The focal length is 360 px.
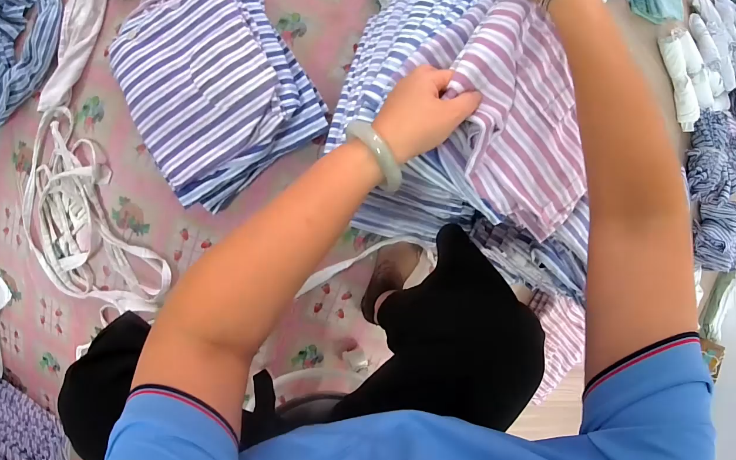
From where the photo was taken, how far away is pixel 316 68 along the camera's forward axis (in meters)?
0.607

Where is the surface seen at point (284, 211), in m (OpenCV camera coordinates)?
(-0.061, -0.013, 0.259)

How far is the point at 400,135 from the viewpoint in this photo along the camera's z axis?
0.273m

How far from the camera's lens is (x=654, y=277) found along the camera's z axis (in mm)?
185

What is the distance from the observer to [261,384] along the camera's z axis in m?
0.496

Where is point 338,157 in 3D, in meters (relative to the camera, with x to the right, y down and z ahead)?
(-0.023, -0.055, 0.275)

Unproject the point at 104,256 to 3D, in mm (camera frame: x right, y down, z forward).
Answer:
(-519, 60, 565)

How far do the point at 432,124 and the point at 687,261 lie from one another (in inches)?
9.04

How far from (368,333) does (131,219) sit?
53.9 cm

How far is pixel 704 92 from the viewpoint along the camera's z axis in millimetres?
910

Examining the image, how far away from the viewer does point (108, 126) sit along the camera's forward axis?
0.518 meters

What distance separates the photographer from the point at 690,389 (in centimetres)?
14.2

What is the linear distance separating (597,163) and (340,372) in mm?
655

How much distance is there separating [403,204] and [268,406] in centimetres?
39.7

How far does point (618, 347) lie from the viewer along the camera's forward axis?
0.619 feet

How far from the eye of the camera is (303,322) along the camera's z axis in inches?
28.24
